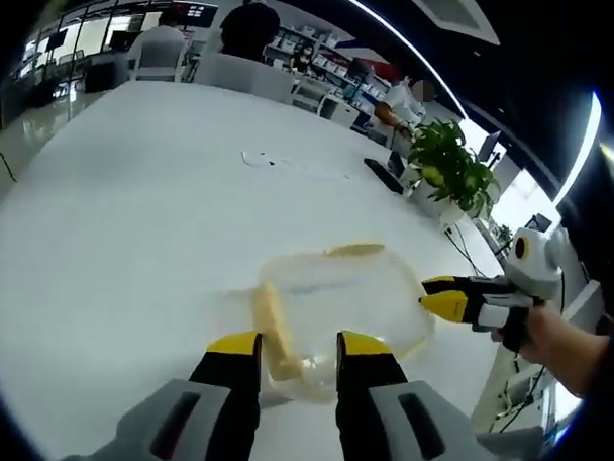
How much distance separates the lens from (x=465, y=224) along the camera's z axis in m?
1.06

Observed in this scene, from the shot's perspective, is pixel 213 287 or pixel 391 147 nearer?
pixel 213 287

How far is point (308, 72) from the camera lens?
3.69 metres

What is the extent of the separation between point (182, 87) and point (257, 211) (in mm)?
652

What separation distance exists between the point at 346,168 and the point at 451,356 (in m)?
0.51

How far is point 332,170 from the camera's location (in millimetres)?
501

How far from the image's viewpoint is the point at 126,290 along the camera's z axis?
0.13m

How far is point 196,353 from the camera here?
0.436 ft

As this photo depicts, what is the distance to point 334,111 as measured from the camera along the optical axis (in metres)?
2.88

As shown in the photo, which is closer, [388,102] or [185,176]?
[185,176]

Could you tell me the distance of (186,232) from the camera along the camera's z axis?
20.5cm

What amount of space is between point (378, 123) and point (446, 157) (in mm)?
1037

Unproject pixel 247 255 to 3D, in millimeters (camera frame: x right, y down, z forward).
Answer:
(-64, 27, 226)

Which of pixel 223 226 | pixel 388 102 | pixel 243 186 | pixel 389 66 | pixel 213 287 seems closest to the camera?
pixel 213 287

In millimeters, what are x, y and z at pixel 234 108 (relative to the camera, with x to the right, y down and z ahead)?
(-210, -362, 534)

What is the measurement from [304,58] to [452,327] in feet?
16.53

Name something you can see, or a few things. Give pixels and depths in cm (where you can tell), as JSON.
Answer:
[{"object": "clear plastic container", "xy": [345, 300]}, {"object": "potted plant", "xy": [449, 172], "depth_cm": 54.1}, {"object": "white table", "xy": [111, 217]}]

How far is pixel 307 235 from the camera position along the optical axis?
29.5cm
